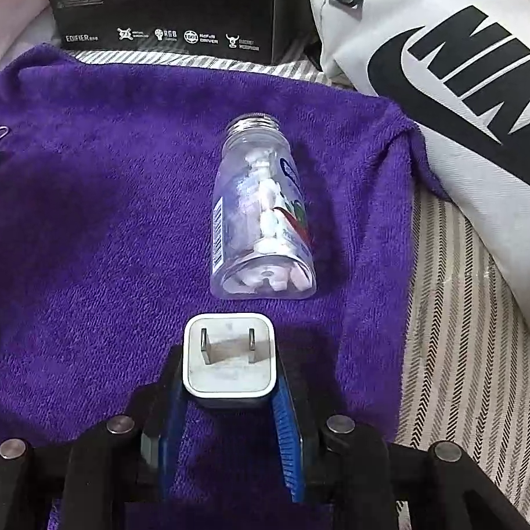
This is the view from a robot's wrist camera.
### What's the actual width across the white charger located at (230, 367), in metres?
0.028 m

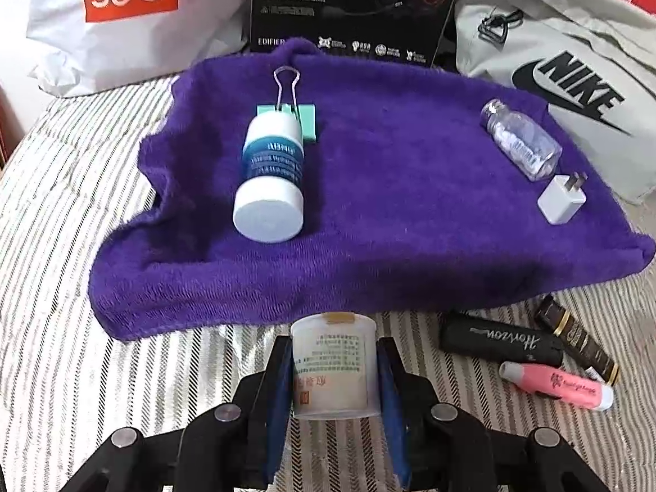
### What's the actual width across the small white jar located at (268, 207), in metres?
0.030 m

